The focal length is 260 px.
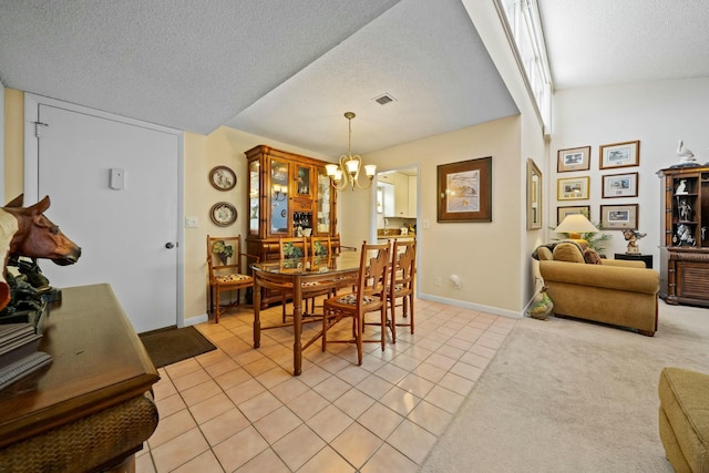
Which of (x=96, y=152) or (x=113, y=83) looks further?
(x=96, y=152)

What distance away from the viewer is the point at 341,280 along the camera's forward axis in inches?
85.0

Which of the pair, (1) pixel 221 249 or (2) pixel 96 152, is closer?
(2) pixel 96 152

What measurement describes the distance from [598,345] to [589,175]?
11.9ft

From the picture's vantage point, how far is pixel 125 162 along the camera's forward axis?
2.45m

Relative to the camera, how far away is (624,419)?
56.8 inches

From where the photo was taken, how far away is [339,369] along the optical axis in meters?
1.95

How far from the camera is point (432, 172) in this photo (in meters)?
3.71

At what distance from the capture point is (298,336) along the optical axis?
6.03 feet

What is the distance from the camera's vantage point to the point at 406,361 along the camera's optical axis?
205 centimetres

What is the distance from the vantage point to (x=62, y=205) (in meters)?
2.17

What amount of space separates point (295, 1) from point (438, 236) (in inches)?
120

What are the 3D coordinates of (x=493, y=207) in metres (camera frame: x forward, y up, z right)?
(3.17, 0.36, 1.72)

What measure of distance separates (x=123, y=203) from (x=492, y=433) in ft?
11.2

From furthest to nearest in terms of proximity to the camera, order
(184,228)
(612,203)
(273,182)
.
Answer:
(612,203), (273,182), (184,228)

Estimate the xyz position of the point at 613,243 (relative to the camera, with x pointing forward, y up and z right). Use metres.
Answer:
(4.38, -0.11, 4.42)

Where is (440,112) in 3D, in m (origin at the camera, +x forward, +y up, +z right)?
(2.88, 1.39, 0.97)

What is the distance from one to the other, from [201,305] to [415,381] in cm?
248

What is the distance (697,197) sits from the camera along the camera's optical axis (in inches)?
137

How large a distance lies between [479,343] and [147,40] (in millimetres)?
3303

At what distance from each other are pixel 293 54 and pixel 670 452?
2.79 m

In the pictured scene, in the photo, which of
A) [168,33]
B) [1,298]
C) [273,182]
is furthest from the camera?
[273,182]

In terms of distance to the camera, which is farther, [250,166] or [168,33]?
[250,166]
